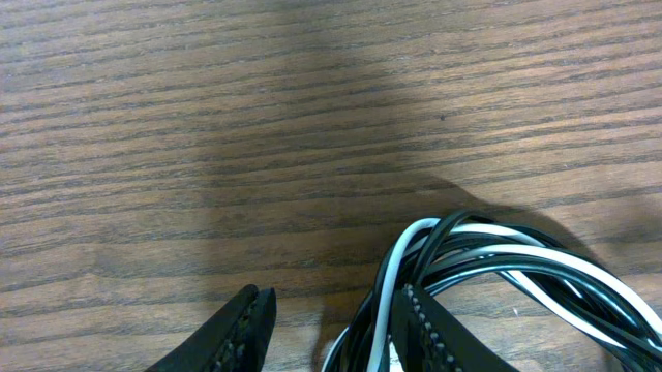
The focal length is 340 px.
When you look at this picture and think about how far things are from the camera, which would you say is nearer, point 150,98 or the coil at 497,257?
coil at 497,257
Please estimate how far point 505,255 lies from point 150,98. [centimetres] Just the number.
13.4
Compute the depth of point 384,208 in camera coordinates. [centimetres] Just the number.
12.2
How much more distant from the viewpoint is point 256,128 than point 505,255 (centimetres)? Just the number.
2.1
